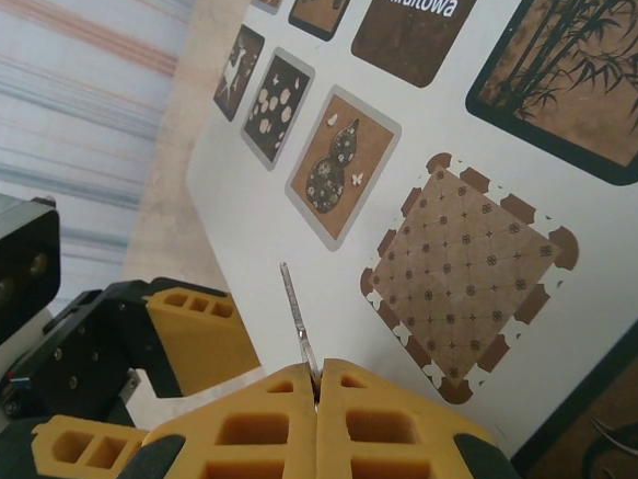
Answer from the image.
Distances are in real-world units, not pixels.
A straight line from point (142, 258) to point (602, 310) would be 580mm long.
Point (206, 339) and point (379, 437) sit about 145mm from each other.
Depth comparison of point (142, 258) and point (183, 356): the farther is point (142, 258).
Point (206, 339) lies at roughly 205mm from the camera.
In the comparison between point (99, 34) and point (379, 437), the closer to the camera is point (379, 437).
The estimated depth of point (401, 66) from the camera is 111mm.
The camera sees point (602, 310) at a depth of 64mm.
